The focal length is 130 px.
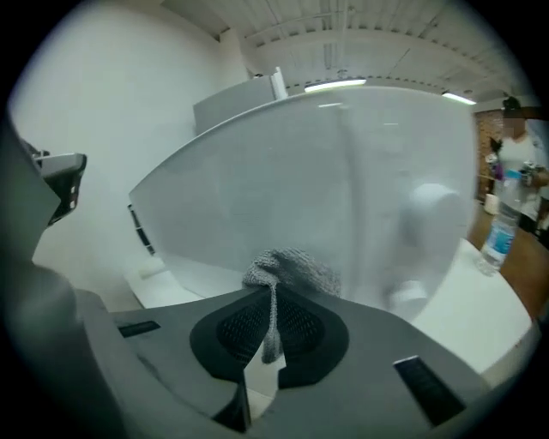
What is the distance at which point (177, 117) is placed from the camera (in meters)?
0.638

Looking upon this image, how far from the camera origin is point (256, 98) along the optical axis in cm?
59.5

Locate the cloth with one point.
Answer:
(292,268)

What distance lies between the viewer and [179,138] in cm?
68.2

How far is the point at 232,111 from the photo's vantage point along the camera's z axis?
0.648m

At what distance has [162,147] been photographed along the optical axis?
1.912ft
